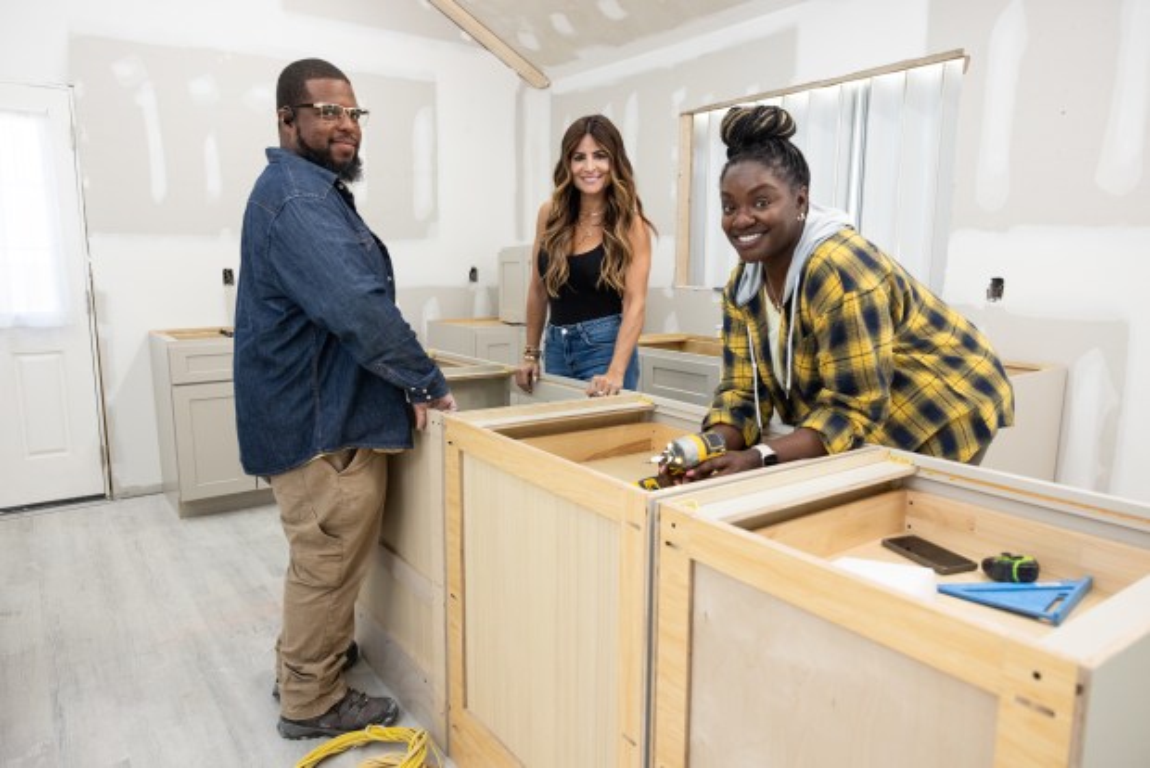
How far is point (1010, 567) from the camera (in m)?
1.08
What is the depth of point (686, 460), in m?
1.35
